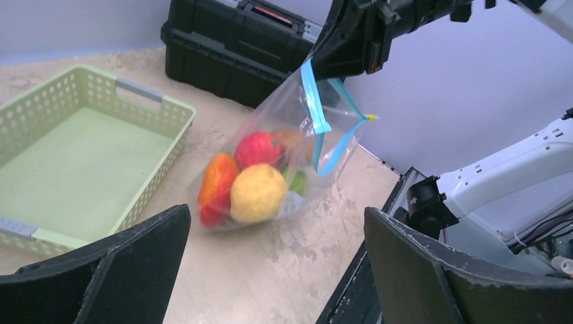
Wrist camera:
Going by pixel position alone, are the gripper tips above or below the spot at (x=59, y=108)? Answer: below
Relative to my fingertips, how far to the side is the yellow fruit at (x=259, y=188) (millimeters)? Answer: left 31 millimeters
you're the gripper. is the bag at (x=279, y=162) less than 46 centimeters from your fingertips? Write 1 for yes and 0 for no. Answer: 1
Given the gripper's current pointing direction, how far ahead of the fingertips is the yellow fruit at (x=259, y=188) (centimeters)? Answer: 14.3 centimeters
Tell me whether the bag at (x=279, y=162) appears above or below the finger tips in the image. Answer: above
